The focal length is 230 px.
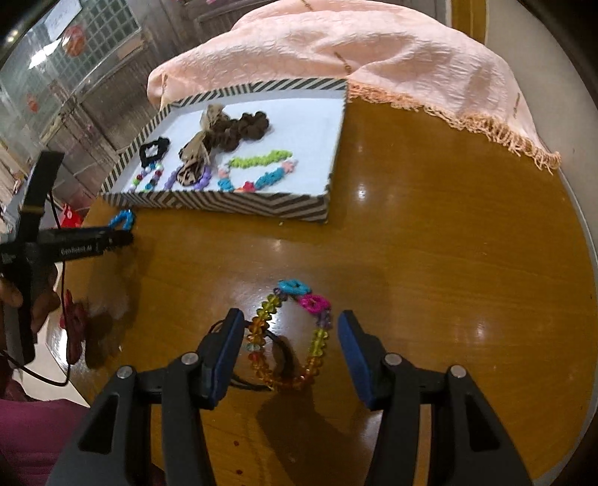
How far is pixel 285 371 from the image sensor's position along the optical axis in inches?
5.62

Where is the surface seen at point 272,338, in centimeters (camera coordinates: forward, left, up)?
(15.4, 1.2, -5.8)

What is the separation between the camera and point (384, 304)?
150mm

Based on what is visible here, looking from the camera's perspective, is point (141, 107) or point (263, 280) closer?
point (263, 280)

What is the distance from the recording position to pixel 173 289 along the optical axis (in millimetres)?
189

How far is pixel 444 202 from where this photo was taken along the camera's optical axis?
0.576 feet

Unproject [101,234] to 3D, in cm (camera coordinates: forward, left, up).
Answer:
(17.2, 18.9, 2.1)

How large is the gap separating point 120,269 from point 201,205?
5.17 inches

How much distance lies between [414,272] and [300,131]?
20.4cm

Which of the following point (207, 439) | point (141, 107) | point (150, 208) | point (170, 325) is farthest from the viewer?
point (141, 107)

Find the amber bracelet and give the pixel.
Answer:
[287,336]

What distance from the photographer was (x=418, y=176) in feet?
0.636

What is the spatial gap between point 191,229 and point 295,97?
24.8 centimetres

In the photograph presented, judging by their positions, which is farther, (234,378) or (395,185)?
(395,185)

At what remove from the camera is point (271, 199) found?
6.73 inches

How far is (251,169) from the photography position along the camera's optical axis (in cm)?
23.2

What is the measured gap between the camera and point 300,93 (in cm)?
27.8

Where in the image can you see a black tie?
[276,351]

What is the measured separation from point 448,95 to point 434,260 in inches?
10.75
